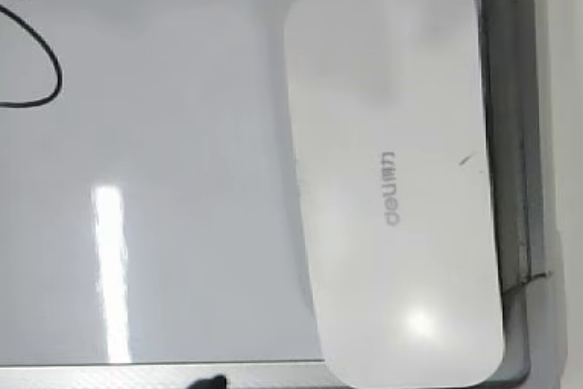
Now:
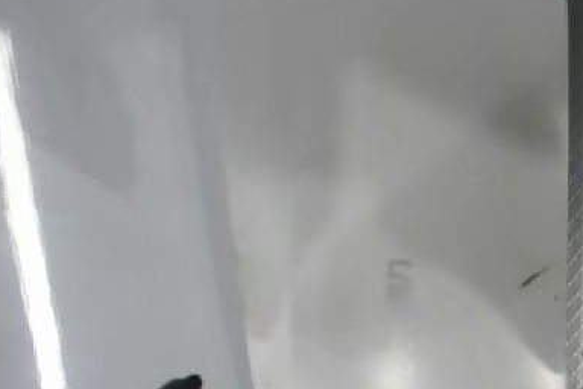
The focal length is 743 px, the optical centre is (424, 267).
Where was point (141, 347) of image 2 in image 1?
[237, 257]
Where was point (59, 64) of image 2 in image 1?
[197, 76]
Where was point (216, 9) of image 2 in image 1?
[287, 23]
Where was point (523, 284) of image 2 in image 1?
[460, 164]
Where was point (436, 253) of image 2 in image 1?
[409, 149]
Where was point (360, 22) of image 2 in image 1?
[363, 22]
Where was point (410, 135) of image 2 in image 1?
[392, 81]
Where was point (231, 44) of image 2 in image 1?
[294, 40]
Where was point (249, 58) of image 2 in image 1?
[304, 47]
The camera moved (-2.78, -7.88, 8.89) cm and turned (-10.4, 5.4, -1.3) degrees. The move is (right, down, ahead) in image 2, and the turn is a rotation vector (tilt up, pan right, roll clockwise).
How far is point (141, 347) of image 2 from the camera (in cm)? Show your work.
Same point in image 1: (237, 257)
Lens distortion: small
With the camera's turn undone = (237, 257) rotated by (10.4, -5.4, 1.3) degrees = (158, 113)
Parallax in y = 113 − 347 = -234 px
Pixels from centre = 113 − 267 = -154 px
Depth = (focal length × move down − pixels from centre × move ahead) ÷ parallax = (743 × (-7.88) − (-154) × 8.89) ÷ (-234) = (-5854.84 − (-1369.06)) ÷ (-234) = -4485.78 ÷ (-234) = 19.2 cm
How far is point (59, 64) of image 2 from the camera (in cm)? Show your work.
Same point in image 1: (197, 76)
Lens distortion: small
With the camera's turn undone = (197, 76) rotated by (10.4, -5.4, 1.3) degrees = (105, -93)
Parallax in y = -93 − 64 = -157 px
Pixels from centre = -93 − 267 = -360 px
Depth = (focal length × move down − pixels from centre × move ahead) ÷ parallax = (743 × (-7.88) − (-360) × 8.89) ÷ (-157) = (-5854.84 − (-3200.4)) ÷ (-157) = -2654.44 ÷ (-157) = 16.9 cm
